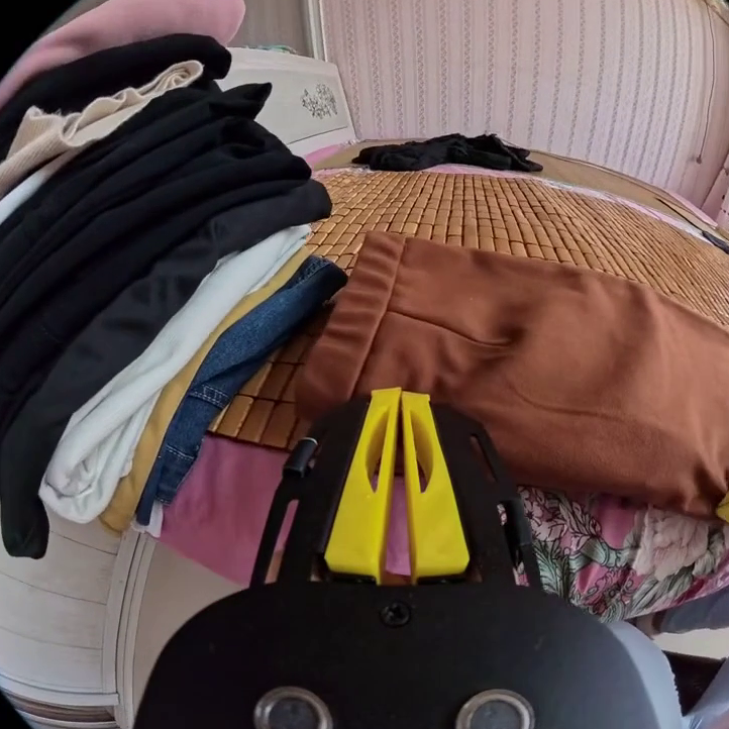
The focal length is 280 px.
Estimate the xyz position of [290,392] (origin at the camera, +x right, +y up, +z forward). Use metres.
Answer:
(-0.078, -0.028, 0.295)

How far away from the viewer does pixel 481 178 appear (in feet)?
2.678

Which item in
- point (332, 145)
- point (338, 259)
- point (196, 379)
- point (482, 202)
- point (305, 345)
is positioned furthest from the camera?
point (332, 145)

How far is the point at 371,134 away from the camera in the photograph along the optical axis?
1808 millimetres

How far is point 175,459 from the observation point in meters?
0.231

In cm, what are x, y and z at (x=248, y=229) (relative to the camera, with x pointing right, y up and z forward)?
(-9.5, 10.9, 20.9)

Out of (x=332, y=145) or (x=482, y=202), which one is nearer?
(x=482, y=202)

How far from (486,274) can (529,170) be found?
1.093 meters

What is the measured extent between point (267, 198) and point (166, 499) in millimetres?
286

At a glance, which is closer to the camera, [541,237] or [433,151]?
[541,237]

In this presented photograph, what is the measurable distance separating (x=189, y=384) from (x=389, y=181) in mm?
890

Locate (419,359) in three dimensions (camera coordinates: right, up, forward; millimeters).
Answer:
(45, 4, 229)

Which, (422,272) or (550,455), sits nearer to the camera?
(550,455)

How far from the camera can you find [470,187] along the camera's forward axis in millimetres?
737

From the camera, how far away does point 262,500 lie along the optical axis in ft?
0.747

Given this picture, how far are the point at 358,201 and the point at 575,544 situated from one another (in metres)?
0.811

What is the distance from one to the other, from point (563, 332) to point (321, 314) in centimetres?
28.6

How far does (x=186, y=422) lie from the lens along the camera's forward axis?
24.5cm

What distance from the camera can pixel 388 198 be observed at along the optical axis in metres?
0.691

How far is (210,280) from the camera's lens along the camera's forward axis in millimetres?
208

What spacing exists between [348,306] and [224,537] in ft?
0.789

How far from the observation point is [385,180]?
0.845 meters

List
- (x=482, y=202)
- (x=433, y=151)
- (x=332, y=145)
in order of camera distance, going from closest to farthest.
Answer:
(x=482, y=202) < (x=433, y=151) < (x=332, y=145)
